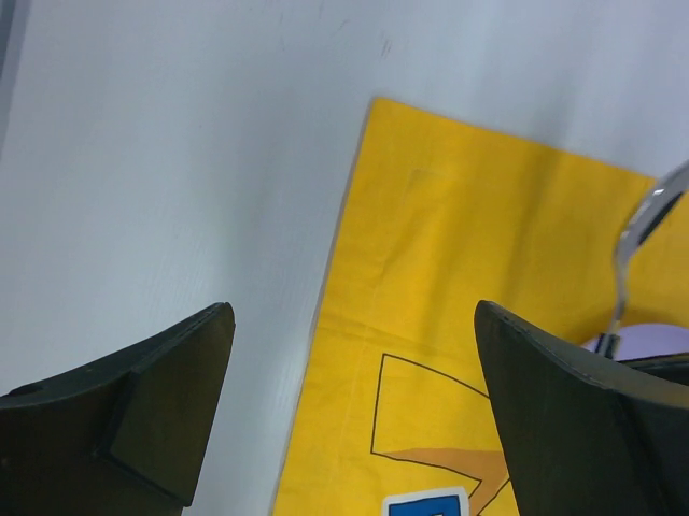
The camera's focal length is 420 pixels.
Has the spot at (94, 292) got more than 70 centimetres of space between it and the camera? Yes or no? no
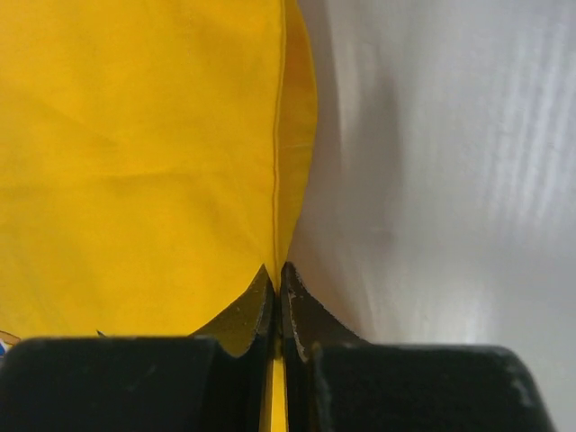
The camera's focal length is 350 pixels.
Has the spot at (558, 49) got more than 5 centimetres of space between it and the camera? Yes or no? yes
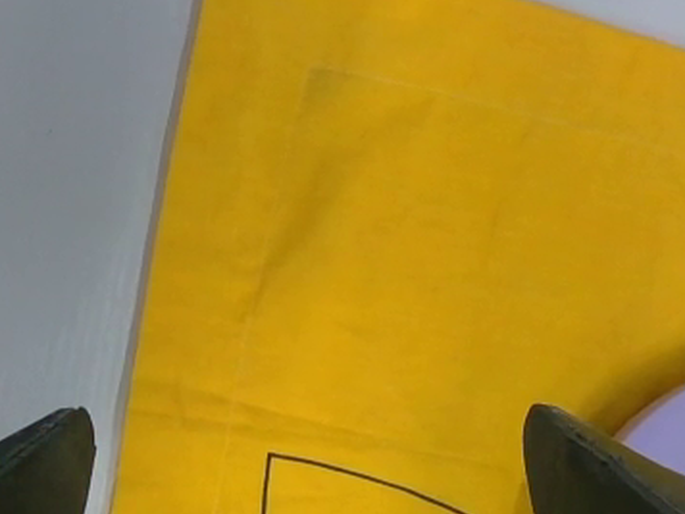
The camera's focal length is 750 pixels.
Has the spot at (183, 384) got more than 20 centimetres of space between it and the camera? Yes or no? yes
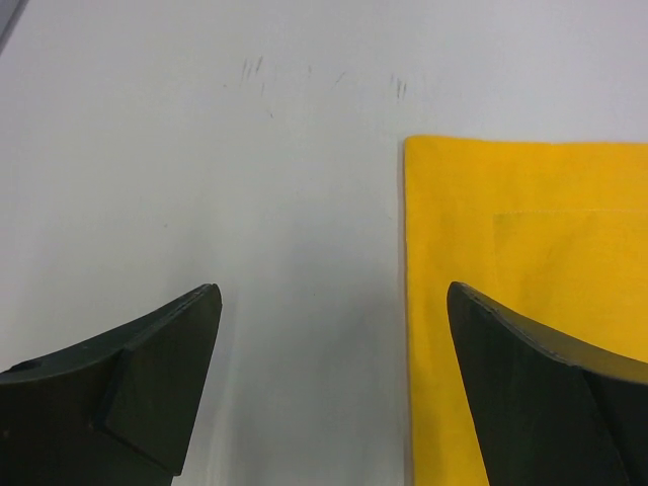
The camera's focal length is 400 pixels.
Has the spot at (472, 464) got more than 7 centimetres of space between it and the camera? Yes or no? yes
